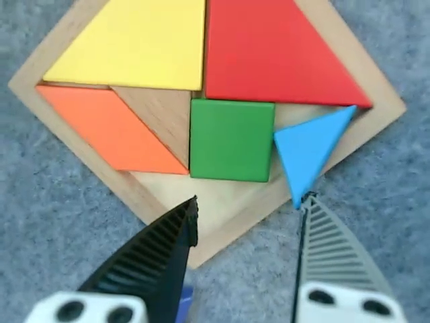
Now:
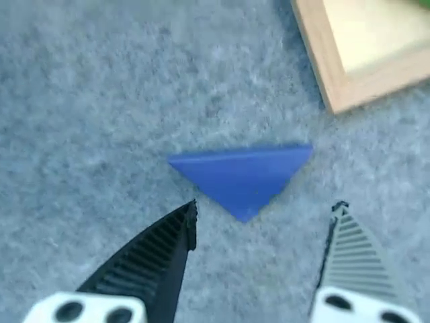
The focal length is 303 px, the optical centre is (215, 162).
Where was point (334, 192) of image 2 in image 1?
[230, 313]
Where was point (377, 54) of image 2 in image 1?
[211, 213]
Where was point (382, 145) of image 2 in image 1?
[250, 270]
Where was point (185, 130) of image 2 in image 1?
hidden
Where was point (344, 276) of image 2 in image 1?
on the gripper
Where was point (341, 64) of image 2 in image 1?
hidden
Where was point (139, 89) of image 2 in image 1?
[49, 282]
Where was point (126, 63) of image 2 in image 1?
[33, 267]
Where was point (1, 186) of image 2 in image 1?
out of view
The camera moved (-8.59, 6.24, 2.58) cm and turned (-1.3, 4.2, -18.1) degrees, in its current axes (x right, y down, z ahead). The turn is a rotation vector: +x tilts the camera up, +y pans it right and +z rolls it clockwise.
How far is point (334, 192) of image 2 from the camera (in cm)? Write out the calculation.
Match in image 1: (230, 313)
Lens distortion: small
With the camera's turn undone = (230, 313) rotated by (1.3, -4.2, 18.1) degrees = (162, 299)
Shift in x = 162 − 334 = -172 px
Pixels from centre = 162 − 215 = -53 px
Depth = (focal length × move right − pixels from centre × move ahead) / shift = (303 × (-8.59) − (-53) × 2.58) / (-172) = (-2602.77 − (-136.74)) / (-172) = -2466.03 / (-172) = 14.3 cm
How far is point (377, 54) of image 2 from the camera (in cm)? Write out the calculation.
Match in image 1: (211, 213)
Lens distortion: small
With the camera's turn undone = (211, 213) rotated by (1.3, -4.2, 18.1) degrees = (175, 199)
Shift in x = 175 − 377 = -202 px
Pixels from centre = 175 − 215 = -40 px
Depth = (focal length × move right − pixels from centre × move ahead) / shift = (303 × (-8.59) − (-40) × 2.58) / (-202) = (-2602.77 − (-103.2)) / (-202) = -2499.57 / (-202) = 12.4 cm
